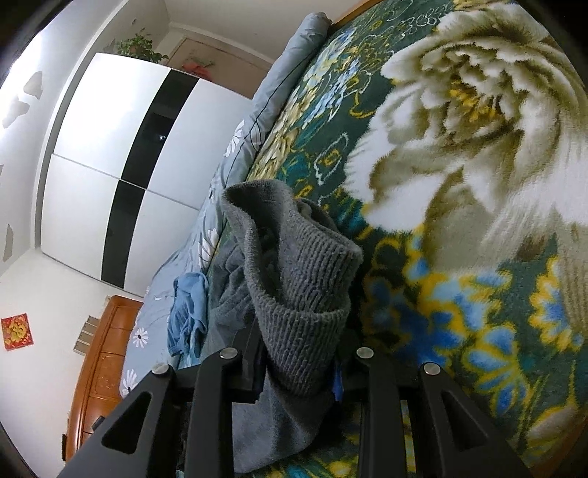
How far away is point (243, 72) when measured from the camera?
2.400 metres

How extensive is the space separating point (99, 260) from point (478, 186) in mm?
2529

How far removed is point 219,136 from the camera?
1590mm

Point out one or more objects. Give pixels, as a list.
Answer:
- wardrobe (110,147)

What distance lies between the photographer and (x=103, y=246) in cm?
158.1

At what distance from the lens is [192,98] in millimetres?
1368

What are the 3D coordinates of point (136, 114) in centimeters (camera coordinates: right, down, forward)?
(-129.0, -113.3, 124.3)

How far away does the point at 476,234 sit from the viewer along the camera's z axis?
7.1 centimetres

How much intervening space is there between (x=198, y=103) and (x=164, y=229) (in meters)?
1.117

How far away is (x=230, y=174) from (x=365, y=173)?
0.462m

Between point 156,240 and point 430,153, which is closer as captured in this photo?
point 430,153

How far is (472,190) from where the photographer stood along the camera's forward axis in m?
0.075

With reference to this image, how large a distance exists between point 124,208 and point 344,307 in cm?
213.6

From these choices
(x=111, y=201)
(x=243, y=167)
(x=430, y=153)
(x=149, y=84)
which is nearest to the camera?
(x=430, y=153)

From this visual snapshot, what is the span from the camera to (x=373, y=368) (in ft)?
0.226

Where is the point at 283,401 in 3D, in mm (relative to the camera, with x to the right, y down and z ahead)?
(-4, 66, 84)

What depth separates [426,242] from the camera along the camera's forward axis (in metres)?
0.092
